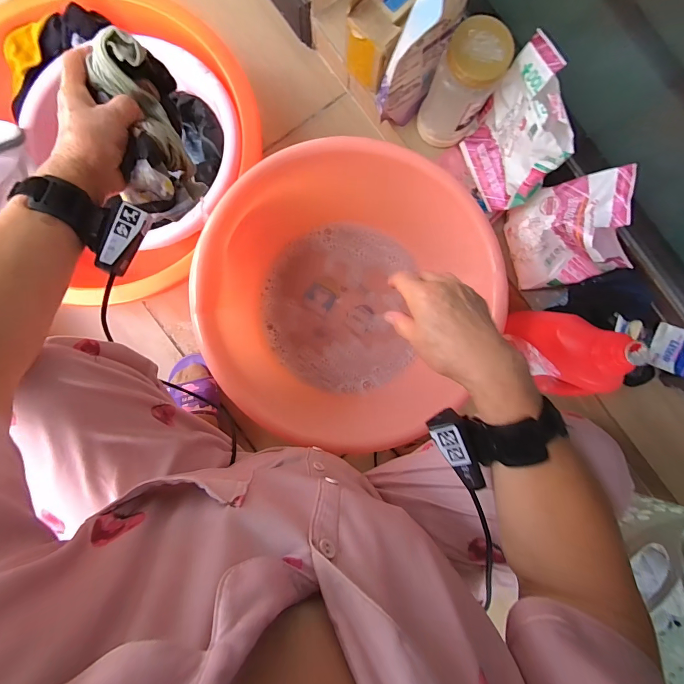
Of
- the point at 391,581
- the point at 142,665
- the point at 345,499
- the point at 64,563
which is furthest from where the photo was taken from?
the point at 345,499

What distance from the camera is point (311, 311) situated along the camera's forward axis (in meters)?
0.72

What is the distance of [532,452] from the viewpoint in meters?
0.28

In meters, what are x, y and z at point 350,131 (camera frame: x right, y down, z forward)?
(0.018, -0.444, 0.744)

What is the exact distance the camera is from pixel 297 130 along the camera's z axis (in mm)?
749

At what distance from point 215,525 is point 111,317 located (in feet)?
1.97

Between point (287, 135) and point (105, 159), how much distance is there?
0.50 meters

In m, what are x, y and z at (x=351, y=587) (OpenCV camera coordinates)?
(0.006, 0.147, 0.211)

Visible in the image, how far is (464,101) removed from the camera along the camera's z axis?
56.8cm

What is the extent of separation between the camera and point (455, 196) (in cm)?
56.6

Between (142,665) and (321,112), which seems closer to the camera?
(142,665)

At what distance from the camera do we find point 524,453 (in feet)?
0.92

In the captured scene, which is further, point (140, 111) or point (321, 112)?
point (321, 112)

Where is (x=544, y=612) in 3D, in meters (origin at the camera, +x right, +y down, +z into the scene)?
(0.140, 0.187, 0.244)

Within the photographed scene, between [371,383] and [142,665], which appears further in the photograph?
[371,383]

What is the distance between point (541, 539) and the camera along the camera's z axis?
0.926 feet

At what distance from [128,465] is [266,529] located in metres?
0.20

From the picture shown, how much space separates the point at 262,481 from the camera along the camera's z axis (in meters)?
0.28

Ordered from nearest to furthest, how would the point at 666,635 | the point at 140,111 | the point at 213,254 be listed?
the point at 140,111, the point at 213,254, the point at 666,635

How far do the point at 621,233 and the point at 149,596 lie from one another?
0.78 meters

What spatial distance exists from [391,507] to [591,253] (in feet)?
1.68

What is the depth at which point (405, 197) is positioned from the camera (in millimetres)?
612

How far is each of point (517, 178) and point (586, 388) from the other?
0.34 meters
